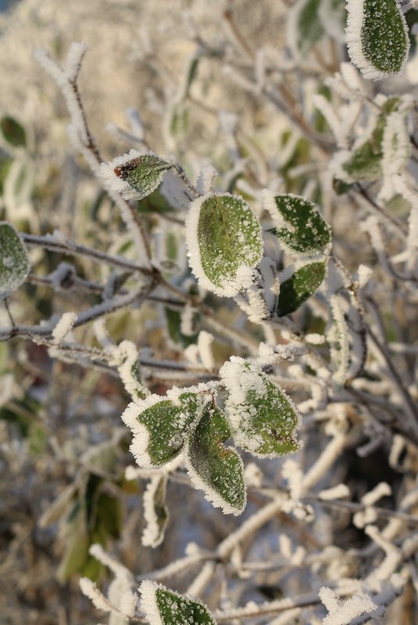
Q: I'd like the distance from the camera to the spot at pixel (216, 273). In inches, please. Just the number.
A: 13.3
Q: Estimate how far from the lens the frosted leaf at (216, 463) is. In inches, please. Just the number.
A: 12.3
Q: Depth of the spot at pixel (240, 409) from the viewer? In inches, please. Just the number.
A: 12.2
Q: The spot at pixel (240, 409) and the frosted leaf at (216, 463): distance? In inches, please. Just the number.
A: 0.9
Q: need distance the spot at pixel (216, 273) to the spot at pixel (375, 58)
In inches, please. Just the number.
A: 3.9
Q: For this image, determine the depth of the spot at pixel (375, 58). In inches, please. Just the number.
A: 12.5
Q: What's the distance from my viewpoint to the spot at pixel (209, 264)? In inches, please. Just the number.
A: 13.3
